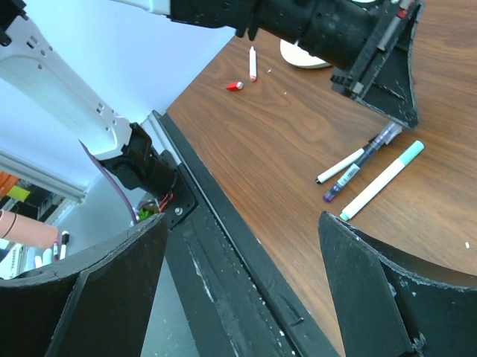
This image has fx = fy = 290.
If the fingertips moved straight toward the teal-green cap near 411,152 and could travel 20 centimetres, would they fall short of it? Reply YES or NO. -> YES
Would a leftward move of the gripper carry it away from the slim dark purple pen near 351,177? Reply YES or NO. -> YES
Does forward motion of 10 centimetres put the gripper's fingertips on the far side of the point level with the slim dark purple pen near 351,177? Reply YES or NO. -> NO
